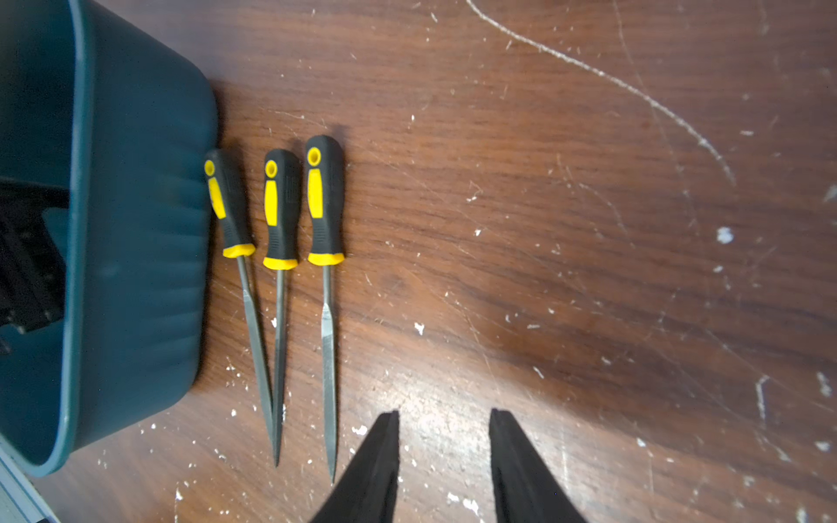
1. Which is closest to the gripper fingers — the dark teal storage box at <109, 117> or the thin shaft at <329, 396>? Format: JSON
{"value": "thin shaft"}
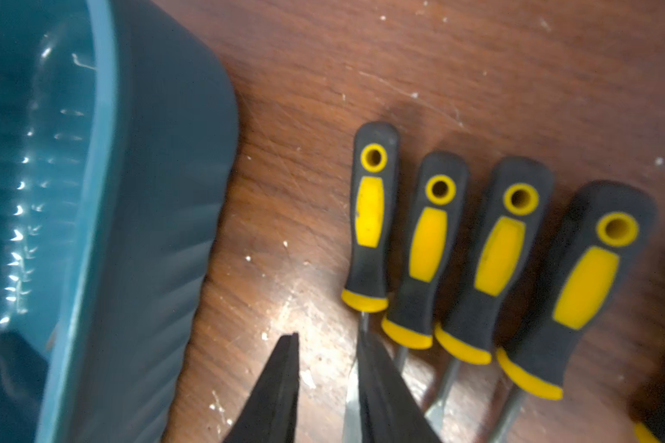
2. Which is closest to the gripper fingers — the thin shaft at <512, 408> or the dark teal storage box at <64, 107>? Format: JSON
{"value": "thin shaft"}
